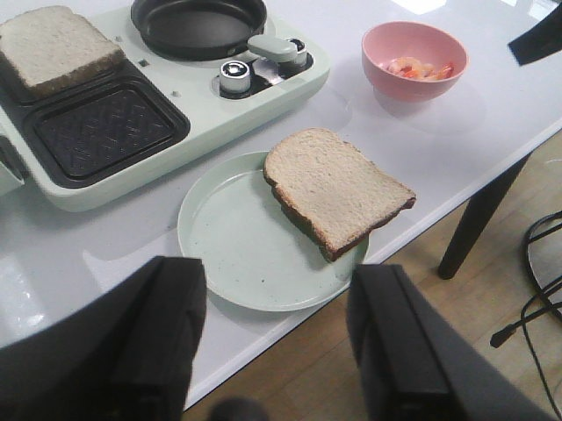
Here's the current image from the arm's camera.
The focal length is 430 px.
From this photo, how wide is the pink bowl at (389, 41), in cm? About 13 cm, judging by the image.
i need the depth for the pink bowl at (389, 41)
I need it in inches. The depth is 23 in.
